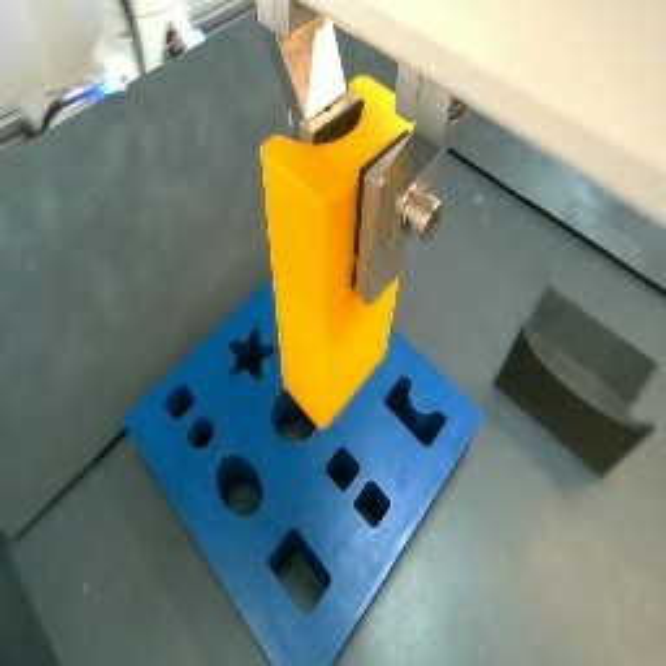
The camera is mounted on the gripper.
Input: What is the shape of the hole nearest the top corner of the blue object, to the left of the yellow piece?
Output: A five-pointed star
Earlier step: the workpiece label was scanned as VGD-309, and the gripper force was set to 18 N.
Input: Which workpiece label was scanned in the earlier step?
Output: VGD-309
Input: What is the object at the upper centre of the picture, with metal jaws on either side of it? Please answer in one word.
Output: Block
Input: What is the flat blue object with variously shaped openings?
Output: It is a board with holes for inserting shaped pieces.
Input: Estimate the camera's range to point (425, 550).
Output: 0.360 m
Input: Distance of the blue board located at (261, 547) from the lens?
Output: 0.312 m
